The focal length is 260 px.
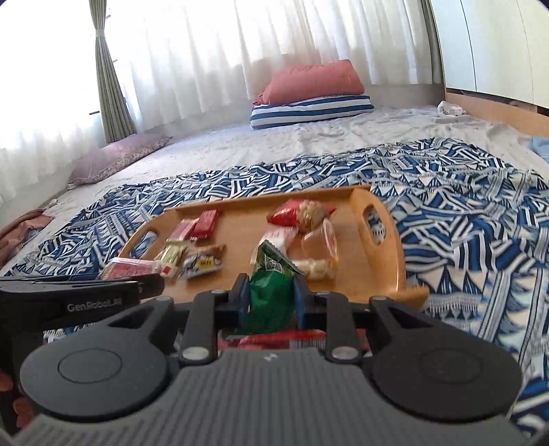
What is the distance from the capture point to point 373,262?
264 mm

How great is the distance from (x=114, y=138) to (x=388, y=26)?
6.586 feet

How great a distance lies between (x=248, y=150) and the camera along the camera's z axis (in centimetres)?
88.5

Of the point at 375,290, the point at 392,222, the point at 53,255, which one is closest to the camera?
the point at 375,290

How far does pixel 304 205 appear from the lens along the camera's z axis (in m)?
0.34

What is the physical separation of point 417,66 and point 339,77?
67.8 cm

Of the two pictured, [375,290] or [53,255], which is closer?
[375,290]

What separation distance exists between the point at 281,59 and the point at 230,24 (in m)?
0.43

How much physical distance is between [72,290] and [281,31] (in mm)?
1735

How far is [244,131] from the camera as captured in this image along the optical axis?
4.166 ft

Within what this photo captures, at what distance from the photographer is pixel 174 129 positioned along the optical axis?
5.482 feet

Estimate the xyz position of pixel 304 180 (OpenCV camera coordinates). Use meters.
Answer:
(0.068, -0.080, 0.527)

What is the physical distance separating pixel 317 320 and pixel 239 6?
1823mm

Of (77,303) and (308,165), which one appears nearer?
(77,303)

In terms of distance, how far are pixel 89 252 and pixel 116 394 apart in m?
0.51

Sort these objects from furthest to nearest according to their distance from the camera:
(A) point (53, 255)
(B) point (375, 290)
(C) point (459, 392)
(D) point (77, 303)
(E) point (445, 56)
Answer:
(E) point (445, 56), (A) point (53, 255), (B) point (375, 290), (D) point (77, 303), (C) point (459, 392)

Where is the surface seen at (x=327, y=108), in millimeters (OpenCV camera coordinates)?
(275, -548, 1174)

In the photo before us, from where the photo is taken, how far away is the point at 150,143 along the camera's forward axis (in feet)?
4.84

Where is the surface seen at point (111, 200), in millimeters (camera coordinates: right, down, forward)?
(-502, -57, 689)

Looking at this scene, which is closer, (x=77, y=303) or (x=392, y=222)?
(x=77, y=303)

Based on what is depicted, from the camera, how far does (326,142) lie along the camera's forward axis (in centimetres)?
78.2

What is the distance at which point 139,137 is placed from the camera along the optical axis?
4.897ft

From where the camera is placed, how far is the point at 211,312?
0.254ft
